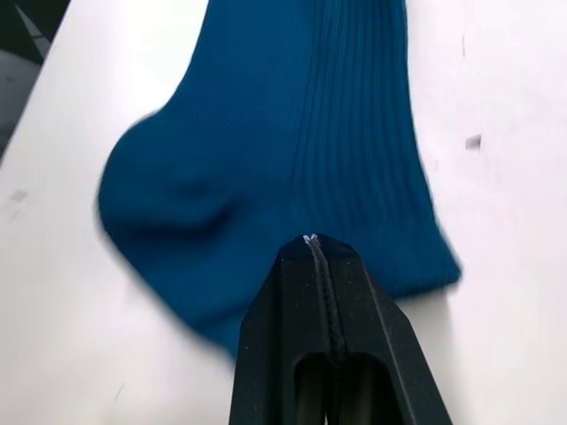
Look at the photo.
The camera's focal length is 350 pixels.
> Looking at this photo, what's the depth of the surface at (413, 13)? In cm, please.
The photo places the surface at (413, 13) at a depth of 15 cm.
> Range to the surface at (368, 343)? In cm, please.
Along the camera's viewing axis, the surface at (368, 343) is 6 cm out.
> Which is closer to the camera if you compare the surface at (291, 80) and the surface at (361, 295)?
Out of the surface at (291, 80) and the surface at (361, 295), closest to the camera is the surface at (361, 295).
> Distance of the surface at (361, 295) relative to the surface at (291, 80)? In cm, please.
Going straight from the surface at (291, 80) to the surface at (361, 295) covers 9 cm.
